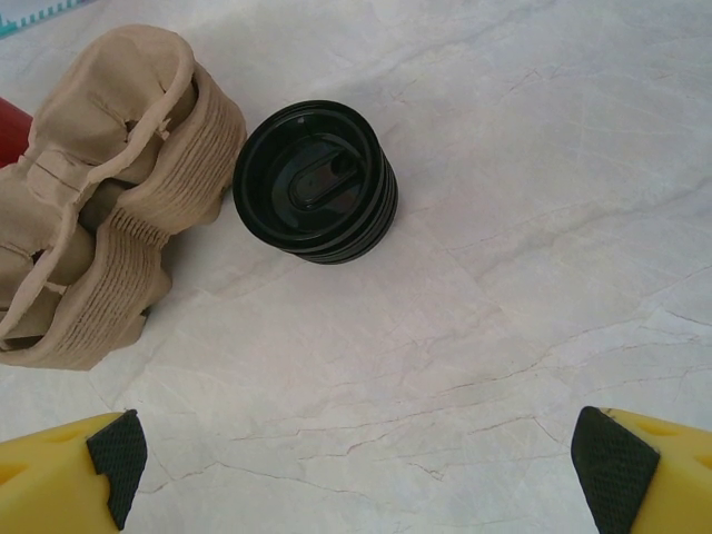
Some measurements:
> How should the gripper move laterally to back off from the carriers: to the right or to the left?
Right
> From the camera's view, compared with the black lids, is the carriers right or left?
Left
